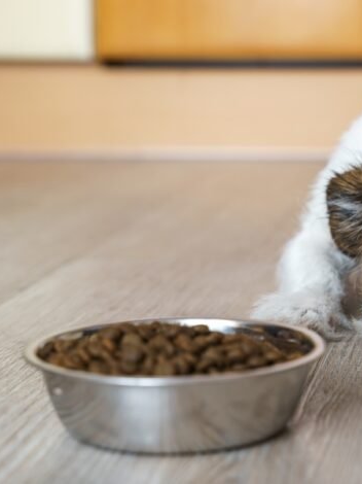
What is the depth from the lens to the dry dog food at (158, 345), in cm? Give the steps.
Opposite edges: (37, 349), (311, 349)
True span across the line of sight ~ 12.6 cm
Span in pixels = 311 - 37 = 274 px
Focal length ~ 1480 px
Distance = focal length * true span / span in pixels = 1480 * 12.6 / 274 = 68.1 cm
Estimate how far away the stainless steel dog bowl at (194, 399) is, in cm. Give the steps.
Opposite edges: (24, 356), (322, 356)
True span across the line of sight ~ 13.2 cm
Span in pixels = 322 - 24 = 298 px
Distance = focal length * true span / span in pixels = 1480 * 13.2 / 298 = 65.6 cm
